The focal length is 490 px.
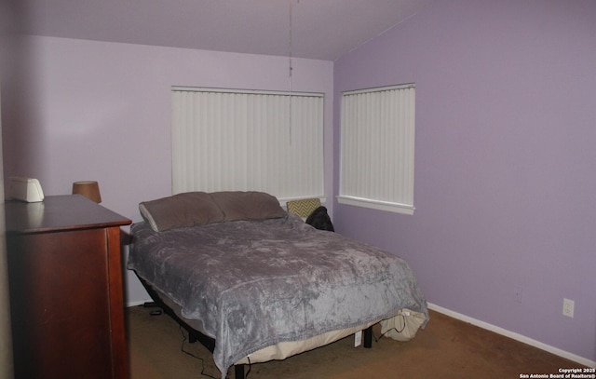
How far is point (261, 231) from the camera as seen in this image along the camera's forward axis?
13.4ft

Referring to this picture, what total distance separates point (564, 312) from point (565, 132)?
1.19 m

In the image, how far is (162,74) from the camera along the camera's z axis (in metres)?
4.32

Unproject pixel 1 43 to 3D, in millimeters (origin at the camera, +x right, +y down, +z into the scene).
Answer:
(-2006, -989, 3309)

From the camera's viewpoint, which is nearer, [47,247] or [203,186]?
[47,247]

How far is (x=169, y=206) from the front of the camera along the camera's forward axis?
401cm

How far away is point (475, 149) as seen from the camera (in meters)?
3.80

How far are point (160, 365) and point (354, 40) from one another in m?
3.35

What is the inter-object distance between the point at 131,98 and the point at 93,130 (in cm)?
42

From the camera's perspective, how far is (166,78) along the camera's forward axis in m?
4.34

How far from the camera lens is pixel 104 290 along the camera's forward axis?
1462 millimetres

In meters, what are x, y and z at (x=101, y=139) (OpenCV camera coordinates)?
(-1.63, -0.42, 4.08)

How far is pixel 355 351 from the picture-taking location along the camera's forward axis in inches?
131

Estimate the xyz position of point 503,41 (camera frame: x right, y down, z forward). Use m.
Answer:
(1.49, -1.07, 3.54)

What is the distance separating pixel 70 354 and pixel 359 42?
409 cm

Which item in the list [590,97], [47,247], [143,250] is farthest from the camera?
[143,250]

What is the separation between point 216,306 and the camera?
2.62 m

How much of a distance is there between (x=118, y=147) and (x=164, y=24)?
1.09 m

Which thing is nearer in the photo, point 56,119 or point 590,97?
point 590,97

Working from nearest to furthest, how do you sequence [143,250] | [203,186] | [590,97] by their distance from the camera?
1. [590,97]
2. [143,250]
3. [203,186]

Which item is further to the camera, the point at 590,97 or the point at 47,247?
the point at 590,97

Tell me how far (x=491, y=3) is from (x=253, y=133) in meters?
2.42

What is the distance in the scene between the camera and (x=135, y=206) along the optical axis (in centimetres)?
428
